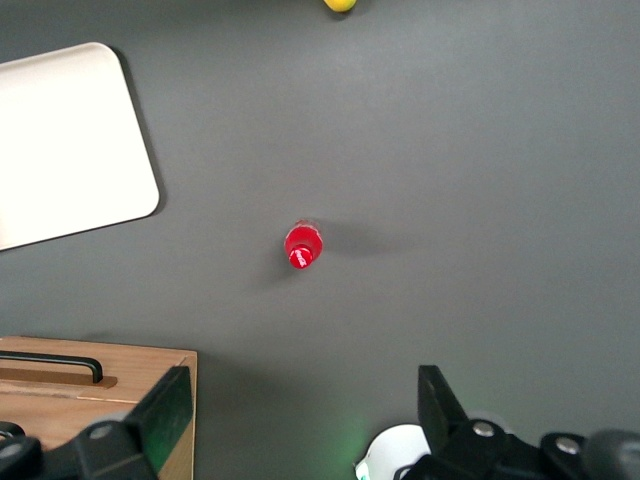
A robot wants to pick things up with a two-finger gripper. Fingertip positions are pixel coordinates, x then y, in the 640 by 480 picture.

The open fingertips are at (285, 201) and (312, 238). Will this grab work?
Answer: No

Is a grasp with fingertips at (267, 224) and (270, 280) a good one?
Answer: No

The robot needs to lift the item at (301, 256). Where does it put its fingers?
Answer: [[300, 223], [303, 279]]

